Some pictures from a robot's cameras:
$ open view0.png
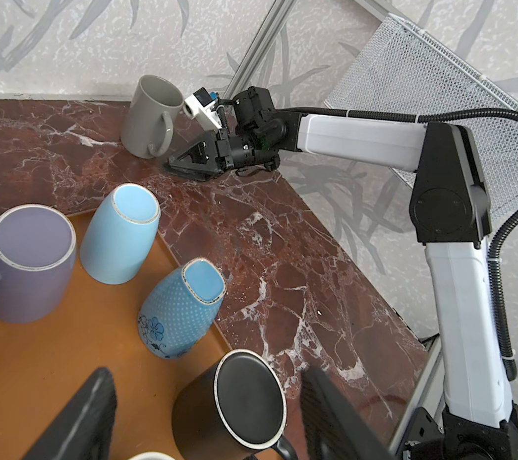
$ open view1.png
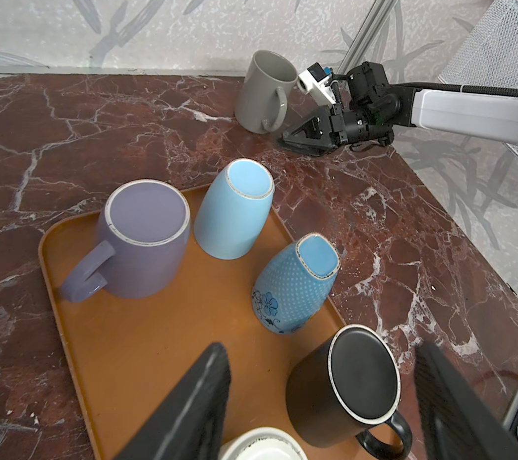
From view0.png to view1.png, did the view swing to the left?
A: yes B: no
A: yes
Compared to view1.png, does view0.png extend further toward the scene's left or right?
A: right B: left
A: right
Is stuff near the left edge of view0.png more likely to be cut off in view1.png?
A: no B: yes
A: no
